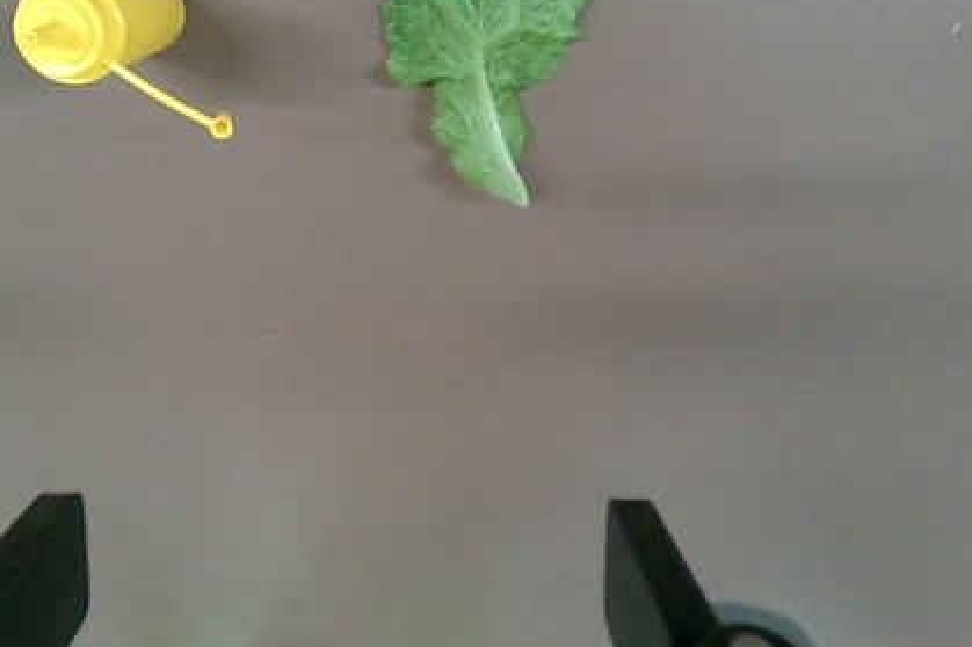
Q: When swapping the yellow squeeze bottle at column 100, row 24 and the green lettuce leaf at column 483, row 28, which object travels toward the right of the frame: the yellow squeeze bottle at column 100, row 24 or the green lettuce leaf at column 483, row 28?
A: The yellow squeeze bottle.
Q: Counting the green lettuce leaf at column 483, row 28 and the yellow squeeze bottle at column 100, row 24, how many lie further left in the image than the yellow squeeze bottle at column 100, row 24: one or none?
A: None.
